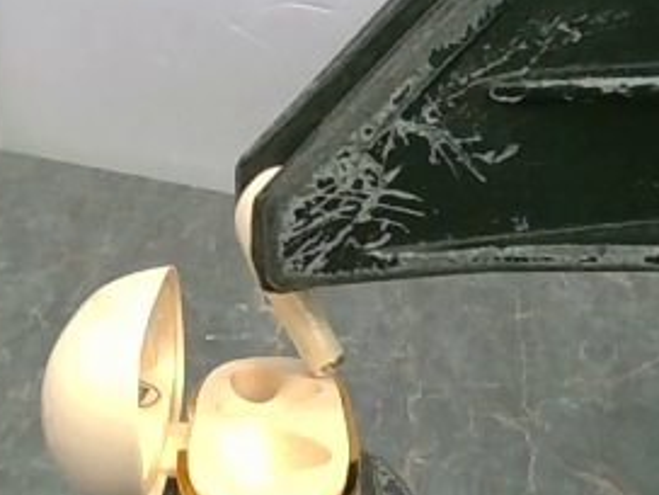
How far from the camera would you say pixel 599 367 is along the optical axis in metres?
0.67

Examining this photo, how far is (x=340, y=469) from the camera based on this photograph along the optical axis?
11.5cm

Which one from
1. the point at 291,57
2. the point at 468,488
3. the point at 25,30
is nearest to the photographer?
the point at 468,488

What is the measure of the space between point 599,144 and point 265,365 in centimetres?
5.4

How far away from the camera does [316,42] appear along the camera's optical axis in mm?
851

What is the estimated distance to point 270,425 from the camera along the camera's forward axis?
4.80 inches

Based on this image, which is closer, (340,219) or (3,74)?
(340,219)

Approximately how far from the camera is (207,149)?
92.2 centimetres

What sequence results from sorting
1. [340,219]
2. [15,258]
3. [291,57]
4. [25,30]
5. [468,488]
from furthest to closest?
1. [25,30]
2. [291,57]
3. [15,258]
4. [468,488]
5. [340,219]

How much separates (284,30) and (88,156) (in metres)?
0.26

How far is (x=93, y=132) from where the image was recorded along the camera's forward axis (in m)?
0.96

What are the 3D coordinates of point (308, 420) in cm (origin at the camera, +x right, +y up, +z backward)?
(-0.3, -2.3, -12.3)

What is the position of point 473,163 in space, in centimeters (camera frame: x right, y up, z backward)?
(1.9, 1.1, -12.8)

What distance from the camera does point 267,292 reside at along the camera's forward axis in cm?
13.1

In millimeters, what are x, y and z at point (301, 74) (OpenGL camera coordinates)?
(-26, 152, -868)

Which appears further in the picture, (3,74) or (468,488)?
(3,74)

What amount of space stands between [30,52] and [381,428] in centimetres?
57.6

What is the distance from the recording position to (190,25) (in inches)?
34.82

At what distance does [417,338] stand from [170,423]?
0.57 m

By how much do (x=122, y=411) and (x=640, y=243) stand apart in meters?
0.07

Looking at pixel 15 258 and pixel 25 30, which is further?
pixel 25 30

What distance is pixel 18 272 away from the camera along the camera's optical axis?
738 millimetres

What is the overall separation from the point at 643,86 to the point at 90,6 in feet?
2.80
